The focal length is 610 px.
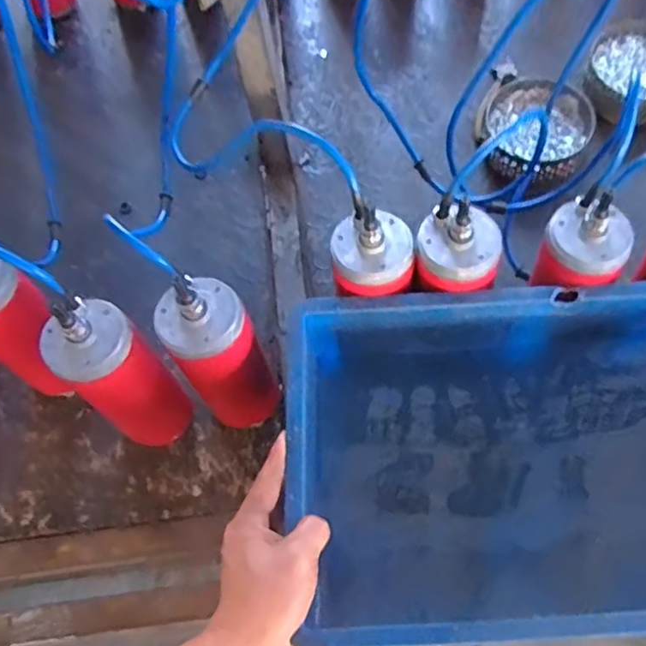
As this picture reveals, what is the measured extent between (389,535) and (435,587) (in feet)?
0.215

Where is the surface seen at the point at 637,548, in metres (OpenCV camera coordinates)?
(0.295, 0.211, 0.513)

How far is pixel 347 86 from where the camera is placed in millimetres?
907

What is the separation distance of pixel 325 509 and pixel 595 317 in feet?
1.001

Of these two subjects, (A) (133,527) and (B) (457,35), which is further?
(B) (457,35)

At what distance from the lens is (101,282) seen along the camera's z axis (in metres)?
0.805

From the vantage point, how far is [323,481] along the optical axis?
21.77 inches

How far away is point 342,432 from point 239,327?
0.146 m

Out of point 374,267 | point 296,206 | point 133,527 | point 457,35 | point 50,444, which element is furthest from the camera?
point 457,35

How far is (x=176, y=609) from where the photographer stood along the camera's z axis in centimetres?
57.8

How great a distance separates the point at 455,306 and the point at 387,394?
0.456 feet

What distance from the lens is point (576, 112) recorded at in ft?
2.646

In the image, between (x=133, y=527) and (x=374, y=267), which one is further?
(x=133, y=527)

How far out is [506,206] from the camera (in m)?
0.686

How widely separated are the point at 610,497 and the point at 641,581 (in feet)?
0.276

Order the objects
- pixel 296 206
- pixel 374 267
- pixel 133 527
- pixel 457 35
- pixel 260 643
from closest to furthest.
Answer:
1. pixel 260 643
2. pixel 374 267
3. pixel 133 527
4. pixel 296 206
5. pixel 457 35

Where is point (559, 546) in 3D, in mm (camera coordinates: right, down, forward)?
(234, 220, 549)

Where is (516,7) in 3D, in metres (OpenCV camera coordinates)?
(0.290, -0.447, 0.967)

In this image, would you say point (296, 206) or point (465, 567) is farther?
point (296, 206)

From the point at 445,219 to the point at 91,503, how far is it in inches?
17.67

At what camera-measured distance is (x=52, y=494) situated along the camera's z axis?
642mm

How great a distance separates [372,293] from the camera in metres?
0.552

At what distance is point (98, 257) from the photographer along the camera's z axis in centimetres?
79.7
